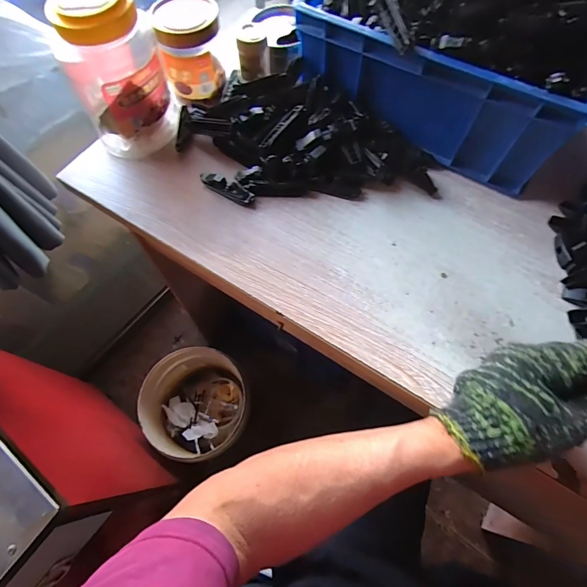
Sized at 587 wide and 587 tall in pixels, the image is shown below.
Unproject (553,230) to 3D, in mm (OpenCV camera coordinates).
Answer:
(301, -74, 431)

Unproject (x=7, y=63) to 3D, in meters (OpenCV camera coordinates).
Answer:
(-0.624, -0.501, 0.747)

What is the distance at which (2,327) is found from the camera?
0.940 metres

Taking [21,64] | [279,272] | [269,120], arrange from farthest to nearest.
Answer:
[21,64] > [269,120] > [279,272]

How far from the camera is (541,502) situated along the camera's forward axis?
0.645 m

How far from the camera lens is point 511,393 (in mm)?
283

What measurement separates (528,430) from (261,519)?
0.213 meters

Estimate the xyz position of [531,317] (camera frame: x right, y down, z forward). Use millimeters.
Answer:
(252, 26, 392)

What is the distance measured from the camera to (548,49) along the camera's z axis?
345 millimetres

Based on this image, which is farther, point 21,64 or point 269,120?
point 21,64

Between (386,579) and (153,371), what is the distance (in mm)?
676

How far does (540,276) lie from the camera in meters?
0.413

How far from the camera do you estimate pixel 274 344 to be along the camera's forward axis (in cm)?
98.2

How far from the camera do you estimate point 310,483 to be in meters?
0.293

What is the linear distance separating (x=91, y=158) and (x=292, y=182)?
277mm

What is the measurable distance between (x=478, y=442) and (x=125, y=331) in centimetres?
104.3

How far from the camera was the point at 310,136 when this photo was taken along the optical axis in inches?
17.54

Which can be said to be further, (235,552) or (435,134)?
(435,134)

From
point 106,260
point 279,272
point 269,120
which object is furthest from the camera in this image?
point 106,260

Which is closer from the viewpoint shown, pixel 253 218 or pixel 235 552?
pixel 235 552

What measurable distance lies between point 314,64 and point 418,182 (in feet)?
0.669

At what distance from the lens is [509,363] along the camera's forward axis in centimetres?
29.7

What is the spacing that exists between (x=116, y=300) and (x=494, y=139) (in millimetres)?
1268
